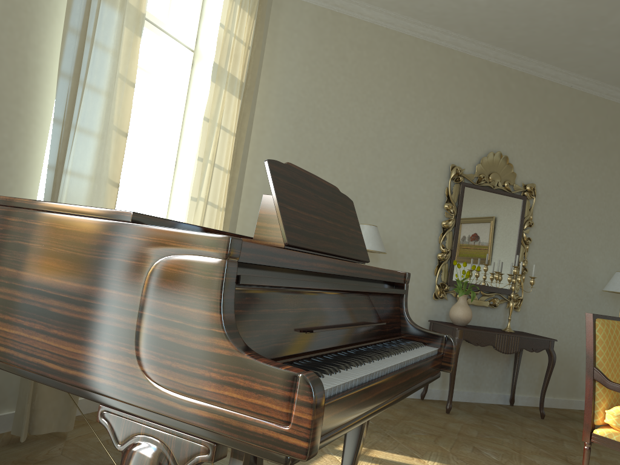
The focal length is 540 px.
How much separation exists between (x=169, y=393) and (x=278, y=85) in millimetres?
4004

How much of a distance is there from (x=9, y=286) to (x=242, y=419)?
77 centimetres

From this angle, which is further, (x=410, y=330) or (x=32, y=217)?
(x=410, y=330)

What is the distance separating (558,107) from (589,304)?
2211mm

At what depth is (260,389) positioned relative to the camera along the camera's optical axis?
1.06 metres

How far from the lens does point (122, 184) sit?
152 inches

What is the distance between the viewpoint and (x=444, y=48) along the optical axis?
17.7 feet

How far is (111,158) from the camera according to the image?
304 cm

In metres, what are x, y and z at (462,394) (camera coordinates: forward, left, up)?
(5.40, -1.54, -1.63)

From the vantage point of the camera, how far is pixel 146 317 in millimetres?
1205

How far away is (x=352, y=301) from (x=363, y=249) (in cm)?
31

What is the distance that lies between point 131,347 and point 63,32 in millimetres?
2196

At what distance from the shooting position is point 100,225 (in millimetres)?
1296

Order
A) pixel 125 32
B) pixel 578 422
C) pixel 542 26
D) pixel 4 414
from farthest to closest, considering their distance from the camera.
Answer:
pixel 578 422 > pixel 542 26 > pixel 125 32 > pixel 4 414

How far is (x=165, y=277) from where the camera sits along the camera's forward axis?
1195 millimetres

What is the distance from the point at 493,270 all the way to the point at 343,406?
4.59 m

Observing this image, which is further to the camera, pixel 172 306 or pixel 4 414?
pixel 4 414

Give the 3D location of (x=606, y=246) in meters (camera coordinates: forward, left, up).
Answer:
(6.08, -3.36, -0.16)

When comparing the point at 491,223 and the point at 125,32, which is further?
the point at 491,223

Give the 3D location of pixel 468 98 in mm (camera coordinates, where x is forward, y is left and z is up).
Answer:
(5475, -1621, 1367)

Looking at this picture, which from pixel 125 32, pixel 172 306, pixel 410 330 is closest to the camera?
pixel 172 306

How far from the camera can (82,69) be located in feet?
9.43

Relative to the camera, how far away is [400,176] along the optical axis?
17.1ft
